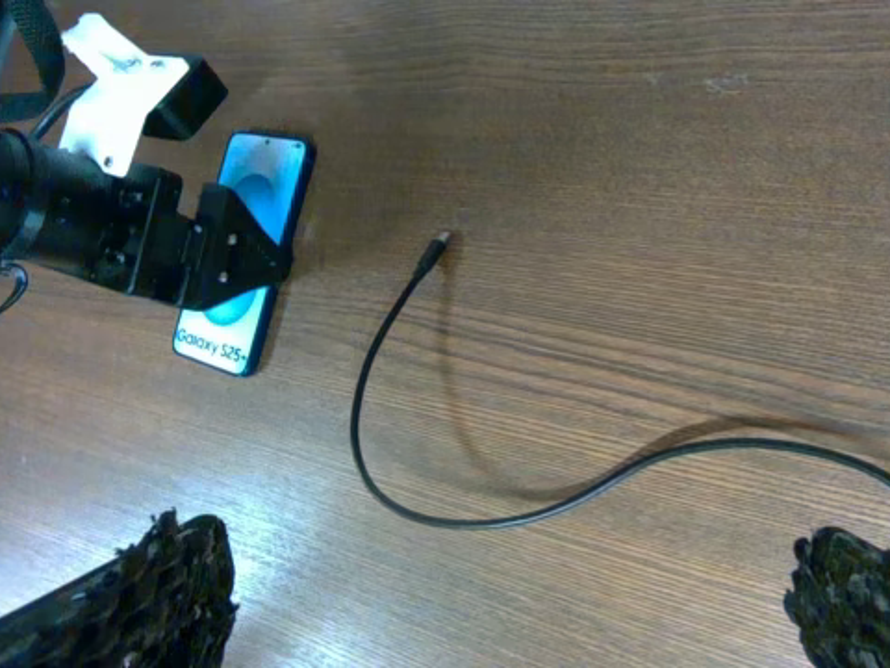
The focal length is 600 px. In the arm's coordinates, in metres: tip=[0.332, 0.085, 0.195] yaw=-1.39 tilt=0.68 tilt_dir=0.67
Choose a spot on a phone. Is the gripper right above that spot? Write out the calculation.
Phone: at (266, 167)
Where the gripper would land: (681, 469)
Gap right in the image ~ -0.262 m
Gap up in the image ~ 0.190 m
Image right, in the arm's axes = (cos(yaw), sin(yaw)) = (cos(-1.39), sin(-1.39)) = (0.180, -0.984)
Image up, in the arm's axes = (-sin(yaw), cos(yaw)) = (0.984, 0.180)
Move = gap right * image right + gap up * image up = -0.262 * (0.180, -0.984) + 0.190 * (0.984, 0.180) = (0.140, 0.292) m
Target = tip + move = (0.332, 0.085) + (0.140, 0.292) = (0.472, 0.377) m
Length of the move = sqrt(0.140**2 + 0.292**2) = 0.324 m
Lined up (within 0.02 m)? 0.324 >= 0.02, so no
